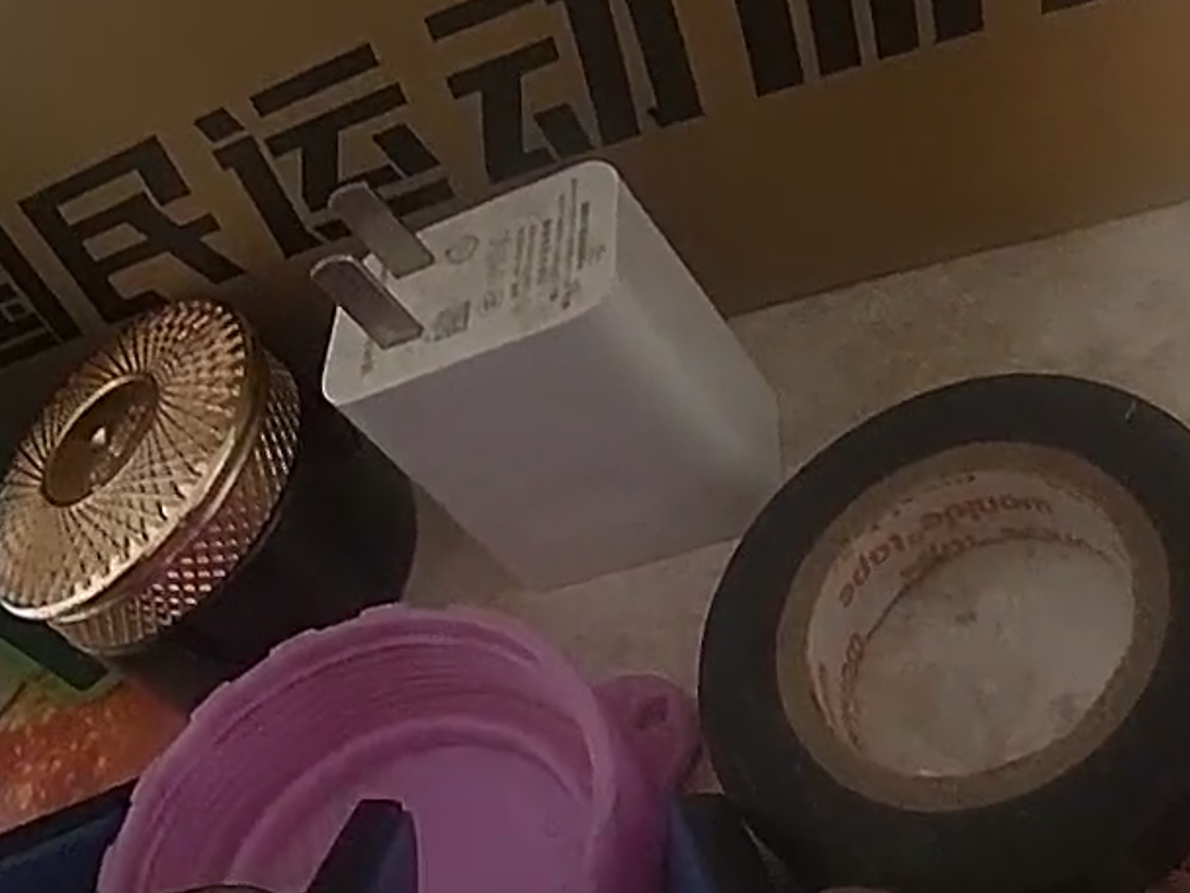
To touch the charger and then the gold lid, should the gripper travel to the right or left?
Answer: Left
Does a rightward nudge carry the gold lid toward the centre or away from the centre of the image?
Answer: Toward the centre
